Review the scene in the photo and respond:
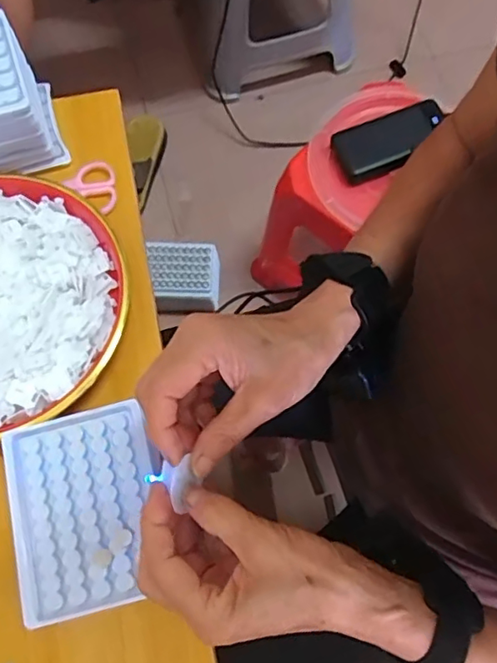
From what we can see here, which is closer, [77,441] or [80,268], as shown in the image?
[77,441]

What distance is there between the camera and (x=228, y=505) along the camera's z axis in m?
0.279

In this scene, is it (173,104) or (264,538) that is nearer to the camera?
(264,538)

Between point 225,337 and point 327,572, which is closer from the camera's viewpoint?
point 327,572

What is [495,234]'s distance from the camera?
250 millimetres

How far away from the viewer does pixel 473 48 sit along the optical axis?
1248mm

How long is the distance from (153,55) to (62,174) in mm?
880

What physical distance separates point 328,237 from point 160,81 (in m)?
0.698

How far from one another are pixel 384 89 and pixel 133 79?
653 millimetres

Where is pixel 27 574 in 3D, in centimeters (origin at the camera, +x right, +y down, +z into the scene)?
(-14.3, 15.7, 35.0)

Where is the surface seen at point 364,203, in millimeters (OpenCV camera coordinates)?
(152, -164, 743)

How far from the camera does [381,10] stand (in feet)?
3.920

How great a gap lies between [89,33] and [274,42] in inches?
15.34

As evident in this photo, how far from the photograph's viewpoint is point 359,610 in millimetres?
257

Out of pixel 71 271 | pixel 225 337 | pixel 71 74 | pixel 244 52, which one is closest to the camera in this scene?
pixel 225 337

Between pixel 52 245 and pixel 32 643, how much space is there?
297 millimetres

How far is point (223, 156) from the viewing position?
1119 millimetres

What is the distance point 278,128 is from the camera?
46.07 inches

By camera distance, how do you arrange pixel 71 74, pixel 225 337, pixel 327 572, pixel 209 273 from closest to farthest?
pixel 327 572 → pixel 225 337 → pixel 209 273 → pixel 71 74

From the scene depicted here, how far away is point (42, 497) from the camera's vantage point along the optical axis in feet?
1.217

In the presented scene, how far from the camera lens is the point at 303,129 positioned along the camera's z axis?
1.172 m

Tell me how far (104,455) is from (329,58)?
1.027 metres

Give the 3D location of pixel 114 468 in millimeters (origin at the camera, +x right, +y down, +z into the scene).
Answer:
(-91, 93, 375)
